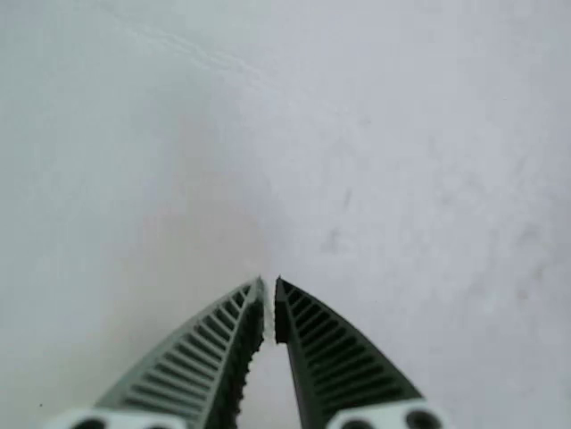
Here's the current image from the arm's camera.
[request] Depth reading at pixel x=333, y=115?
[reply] 223 mm from the camera.
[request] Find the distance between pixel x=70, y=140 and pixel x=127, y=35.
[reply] roughly 81 mm
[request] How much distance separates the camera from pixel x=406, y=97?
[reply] Depth: 218 mm.
